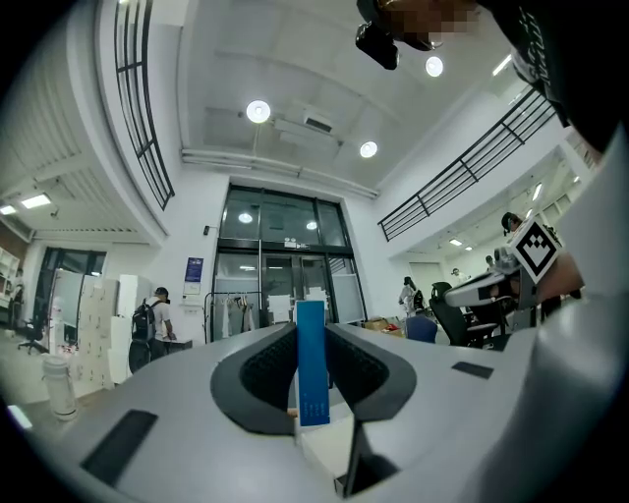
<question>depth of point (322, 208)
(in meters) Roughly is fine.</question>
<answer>4.43 m.</answer>
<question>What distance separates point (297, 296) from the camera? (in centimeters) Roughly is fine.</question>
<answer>297 cm.</answer>
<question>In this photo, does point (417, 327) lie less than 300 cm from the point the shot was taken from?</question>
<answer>Yep.</answer>
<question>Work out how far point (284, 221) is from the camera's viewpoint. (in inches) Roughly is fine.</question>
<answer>145 in.</answer>
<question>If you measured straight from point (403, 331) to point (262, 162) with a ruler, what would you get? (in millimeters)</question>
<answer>4989 mm.</answer>
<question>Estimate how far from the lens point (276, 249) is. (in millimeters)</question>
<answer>3142 mm.</answer>
